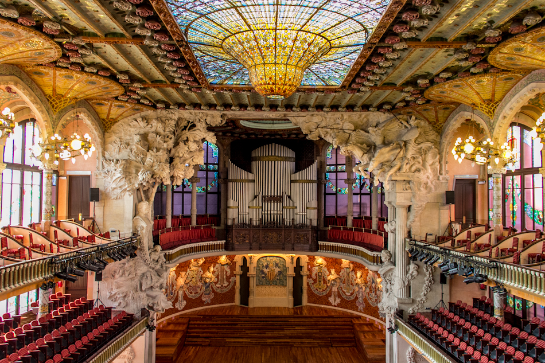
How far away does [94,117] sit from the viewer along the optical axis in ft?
53.7

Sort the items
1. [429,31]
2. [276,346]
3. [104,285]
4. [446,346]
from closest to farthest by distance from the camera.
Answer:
[429,31] → [446,346] → [104,285] → [276,346]

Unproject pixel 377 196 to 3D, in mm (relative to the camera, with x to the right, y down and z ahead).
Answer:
(5750, 815, 21734)

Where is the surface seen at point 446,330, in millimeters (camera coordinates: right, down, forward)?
(5821, 4968, 13305)

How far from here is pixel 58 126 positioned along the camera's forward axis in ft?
44.9

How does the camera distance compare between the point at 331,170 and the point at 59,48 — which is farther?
the point at 331,170

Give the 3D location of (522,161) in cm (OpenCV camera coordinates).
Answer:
(1097, -88, 1747)

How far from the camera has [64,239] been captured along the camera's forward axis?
14.0 metres

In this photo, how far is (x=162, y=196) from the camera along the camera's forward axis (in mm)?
21984

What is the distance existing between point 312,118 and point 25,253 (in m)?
11.8

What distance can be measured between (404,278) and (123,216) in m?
12.0

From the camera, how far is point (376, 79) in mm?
12836

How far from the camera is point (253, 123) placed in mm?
22531

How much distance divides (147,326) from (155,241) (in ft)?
12.2

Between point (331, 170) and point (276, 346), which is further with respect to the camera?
point (331, 170)

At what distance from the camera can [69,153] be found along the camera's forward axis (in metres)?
12.5

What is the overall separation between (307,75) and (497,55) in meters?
5.33

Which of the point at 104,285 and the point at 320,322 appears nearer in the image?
the point at 104,285

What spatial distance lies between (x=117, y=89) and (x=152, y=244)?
709cm

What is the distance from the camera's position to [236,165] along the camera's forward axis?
23.1 meters

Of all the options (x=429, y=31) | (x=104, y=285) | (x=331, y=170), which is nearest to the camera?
(x=429, y=31)

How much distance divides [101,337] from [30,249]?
378cm

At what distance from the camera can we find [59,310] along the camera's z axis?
1338 centimetres
